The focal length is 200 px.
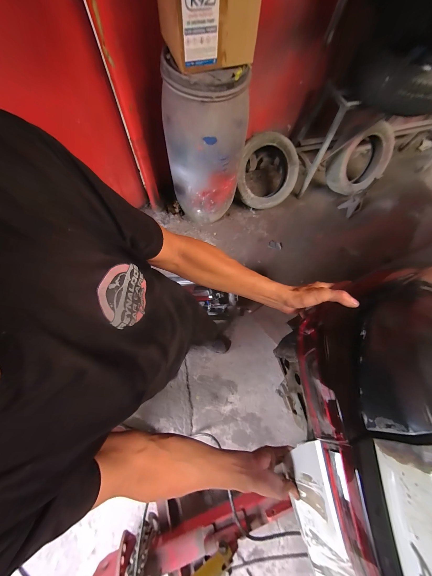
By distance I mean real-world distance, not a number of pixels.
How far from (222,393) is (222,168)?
139.7 centimetres

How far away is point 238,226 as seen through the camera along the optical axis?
5.680 feet

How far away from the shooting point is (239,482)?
1.266ft

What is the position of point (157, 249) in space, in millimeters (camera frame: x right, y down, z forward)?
(-95, -62, 318)

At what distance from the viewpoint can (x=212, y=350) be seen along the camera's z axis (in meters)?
1.325

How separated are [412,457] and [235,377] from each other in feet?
3.730

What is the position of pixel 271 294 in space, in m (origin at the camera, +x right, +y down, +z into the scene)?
(0.115, 0.014, 0.406)

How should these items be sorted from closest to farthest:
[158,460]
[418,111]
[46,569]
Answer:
[158,460] → [46,569] → [418,111]

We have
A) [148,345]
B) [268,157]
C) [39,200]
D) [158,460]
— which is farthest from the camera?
[268,157]

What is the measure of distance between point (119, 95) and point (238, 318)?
1418mm

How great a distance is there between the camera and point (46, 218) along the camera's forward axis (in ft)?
0.556

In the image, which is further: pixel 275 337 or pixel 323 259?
pixel 323 259

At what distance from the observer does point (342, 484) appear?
1.068ft

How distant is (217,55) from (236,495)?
2018mm

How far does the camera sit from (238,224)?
1732 mm

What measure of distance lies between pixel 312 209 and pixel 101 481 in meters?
2.108

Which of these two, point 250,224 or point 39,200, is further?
point 250,224

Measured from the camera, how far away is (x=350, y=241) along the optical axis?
1.703 m

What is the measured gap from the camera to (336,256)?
1681 mm

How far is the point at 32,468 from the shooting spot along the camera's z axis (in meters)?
0.166

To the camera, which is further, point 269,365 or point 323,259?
point 323,259

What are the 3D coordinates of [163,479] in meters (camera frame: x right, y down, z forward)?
(-0.088, 0.322, 0.328)

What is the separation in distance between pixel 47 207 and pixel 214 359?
1277 mm
